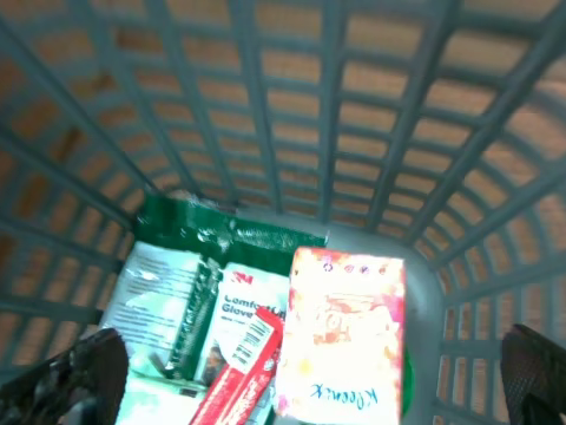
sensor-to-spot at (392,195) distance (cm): 22
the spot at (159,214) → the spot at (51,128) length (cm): 10
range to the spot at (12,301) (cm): 21
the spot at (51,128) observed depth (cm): 20
